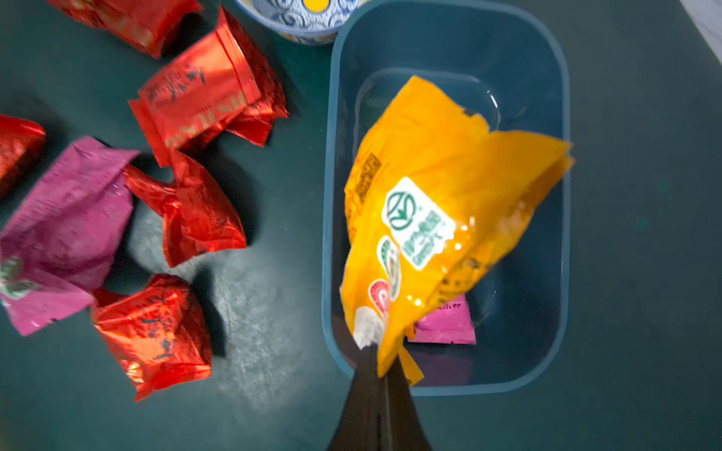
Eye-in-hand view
How far is the surface at (407, 289) from where the picture was taken, in m? Return JSON. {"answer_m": 0.071}
camera to the surface at (581, 197) distance pls
(in m) Return JSON. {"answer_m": 0.259}
How far is the surface at (590, 400) from me, looking through this camera, in m? Return JSON. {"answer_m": 0.251}
Which one is less deep in the scene, the surface at (478, 40) or the surface at (622, 312)? Return JSON. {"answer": "surface at (478, 40)"}
What's the distance from my viewpoint to the surface at (93, 139), in m? Return JSON. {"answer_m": 0.210}
